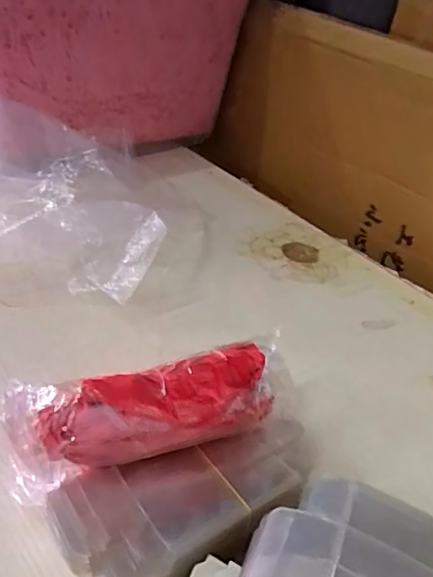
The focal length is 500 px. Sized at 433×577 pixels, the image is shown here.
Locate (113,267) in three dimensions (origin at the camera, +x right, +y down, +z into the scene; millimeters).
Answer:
(-118, -24, 560)

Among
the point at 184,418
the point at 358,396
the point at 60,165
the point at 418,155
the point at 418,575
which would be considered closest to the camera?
the point at 418,575

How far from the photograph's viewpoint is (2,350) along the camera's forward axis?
1.655 feet

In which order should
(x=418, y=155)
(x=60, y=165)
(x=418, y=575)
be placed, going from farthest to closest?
(x=418, y=155) → (x=60, y=165) → (x=418, y=575)

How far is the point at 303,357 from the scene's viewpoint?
568 mm

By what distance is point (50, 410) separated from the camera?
333 millimetres

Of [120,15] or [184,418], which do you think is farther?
[120,15]

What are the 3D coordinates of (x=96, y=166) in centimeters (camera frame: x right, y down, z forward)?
(-18.2, -18.5, 73.4)

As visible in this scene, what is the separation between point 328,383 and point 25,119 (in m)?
0.555

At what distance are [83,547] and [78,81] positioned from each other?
693mm

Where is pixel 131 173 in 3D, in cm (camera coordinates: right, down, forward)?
(-13.5, -18.2, 77.4)

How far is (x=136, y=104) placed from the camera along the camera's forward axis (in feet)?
2.924

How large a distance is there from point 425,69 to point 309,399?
0.521m

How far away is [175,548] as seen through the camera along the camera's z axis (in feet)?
1.045

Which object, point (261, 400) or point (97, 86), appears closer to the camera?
point (261, 400)

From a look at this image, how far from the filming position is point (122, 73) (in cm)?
82.6

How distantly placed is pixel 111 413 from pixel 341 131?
0.720 metres

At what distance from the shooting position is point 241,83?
1.020 meters

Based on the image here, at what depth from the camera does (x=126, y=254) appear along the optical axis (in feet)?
1.821

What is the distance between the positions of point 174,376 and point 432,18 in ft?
2.199

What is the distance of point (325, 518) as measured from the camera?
0.319 m

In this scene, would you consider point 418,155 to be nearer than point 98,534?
No

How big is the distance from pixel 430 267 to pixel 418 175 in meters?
0.148
